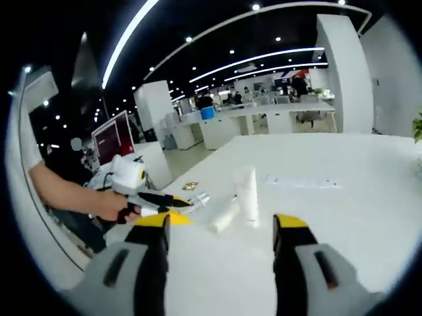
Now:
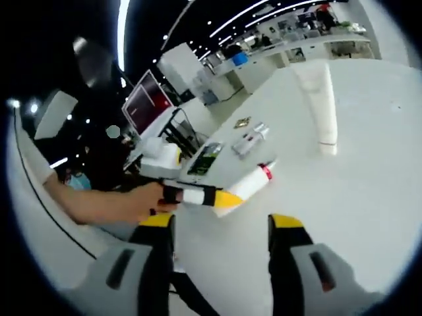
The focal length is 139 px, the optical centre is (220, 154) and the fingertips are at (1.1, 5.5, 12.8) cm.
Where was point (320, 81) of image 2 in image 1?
[246, 180]
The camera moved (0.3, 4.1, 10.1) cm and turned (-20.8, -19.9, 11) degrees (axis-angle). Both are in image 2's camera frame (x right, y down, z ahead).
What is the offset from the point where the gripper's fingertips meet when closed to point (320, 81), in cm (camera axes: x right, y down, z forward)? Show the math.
Same point in image 1: (246, 180)
Lens distortion: too large to triangulate
Depth ≈ 13.4 cm
Right of the camera ≈ 14.0 cm
Down from the camera ≈ -10.1 cm
From the fingertips = (right, down, depth) - fingertips = (14.0, -10.1, 13.4) - (1.1, 5.5, 12.8) = (12.9, -15.6, 0.6) cm
Between the fingers? no
